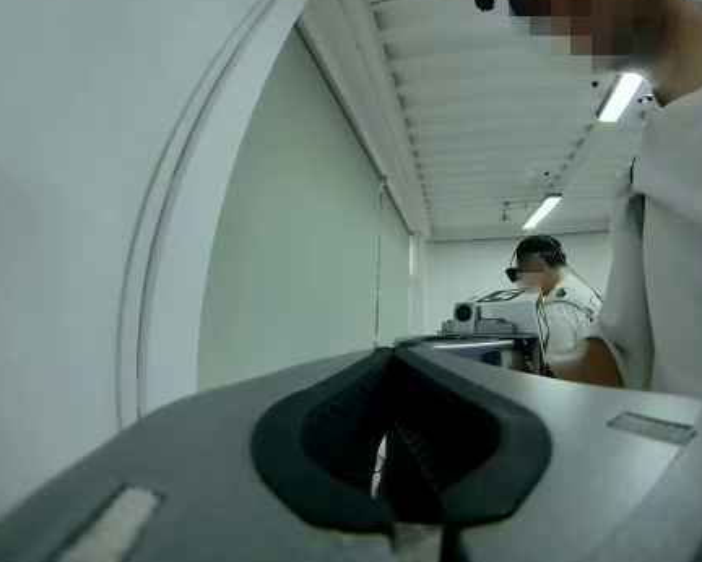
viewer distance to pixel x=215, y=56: 0.36 meters
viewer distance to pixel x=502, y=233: 4.08 meters
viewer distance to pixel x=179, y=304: 0.36 meters
